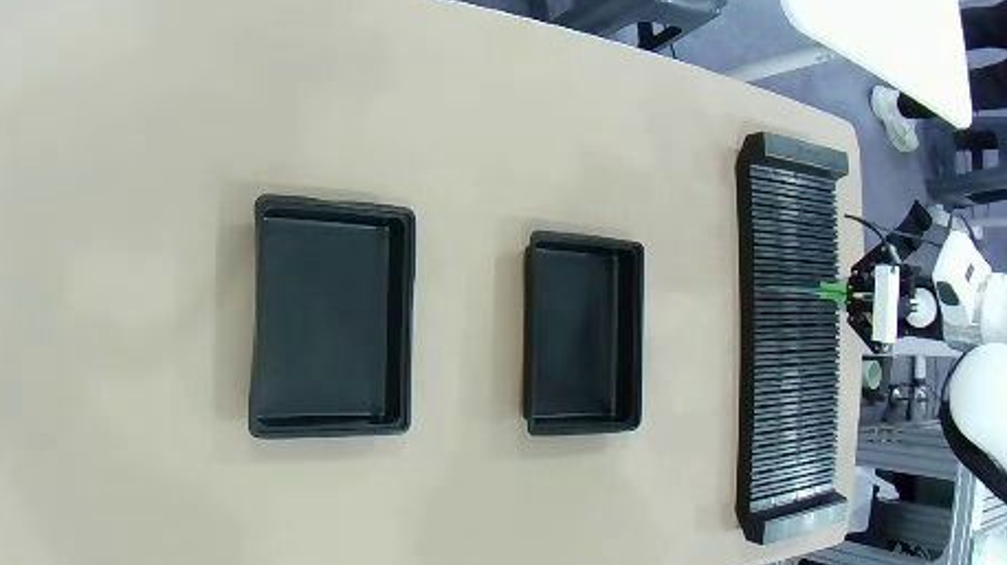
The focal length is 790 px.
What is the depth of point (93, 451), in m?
0.585
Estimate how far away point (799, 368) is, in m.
0.896
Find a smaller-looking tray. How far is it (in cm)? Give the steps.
Location: (581, 390)
Edge pixels: (581, 435), (585, 237)
Size in the image = √((585 − 581)² + (435 − 237)²) = 198 px
Actual size ≈ 19.1 cm
Depth = focal length × actual size / size in the image = 790 × 19.1 / 198 = 76.2 cm
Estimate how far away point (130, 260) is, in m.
0.585
